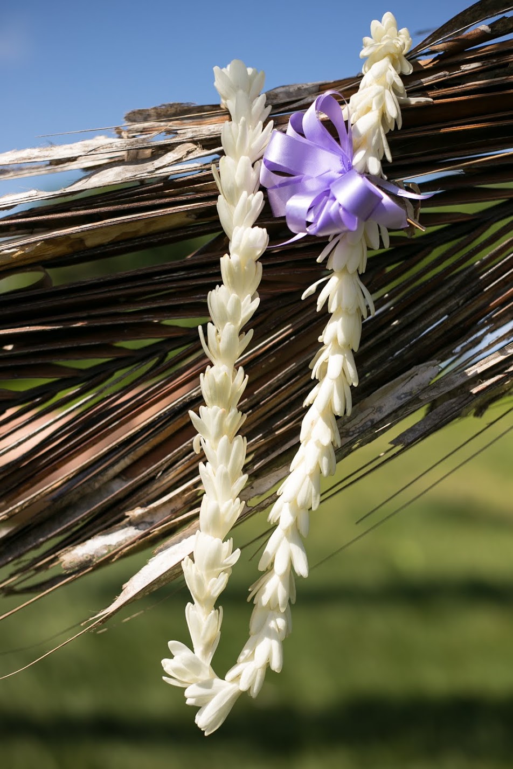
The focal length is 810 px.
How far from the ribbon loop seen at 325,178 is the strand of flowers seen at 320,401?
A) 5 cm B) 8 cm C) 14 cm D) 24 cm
C) 14 cm

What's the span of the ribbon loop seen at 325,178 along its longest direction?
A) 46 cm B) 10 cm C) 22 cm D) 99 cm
B) 10 cm

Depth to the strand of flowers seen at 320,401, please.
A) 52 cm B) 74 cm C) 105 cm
A) 52 cm

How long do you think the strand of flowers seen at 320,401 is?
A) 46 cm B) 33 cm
A) 46 cm

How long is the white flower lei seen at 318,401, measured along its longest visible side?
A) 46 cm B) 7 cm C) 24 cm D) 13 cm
A) 46 cm

